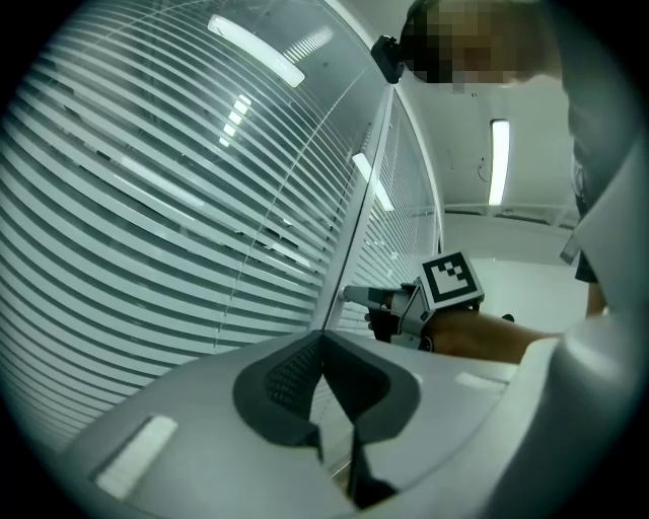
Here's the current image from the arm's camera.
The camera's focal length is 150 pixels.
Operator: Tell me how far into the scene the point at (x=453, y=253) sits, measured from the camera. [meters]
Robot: It's 0.15 meters away.
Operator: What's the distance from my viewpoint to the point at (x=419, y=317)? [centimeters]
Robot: 15 centimeters, roughly.
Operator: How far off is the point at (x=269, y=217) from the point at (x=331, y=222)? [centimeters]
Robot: Estimated: 13 centimeters.
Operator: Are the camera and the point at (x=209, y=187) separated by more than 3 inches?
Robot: yep
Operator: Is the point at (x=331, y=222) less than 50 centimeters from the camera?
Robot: yep
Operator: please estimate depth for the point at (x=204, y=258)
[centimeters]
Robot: 14 centimeters or so.
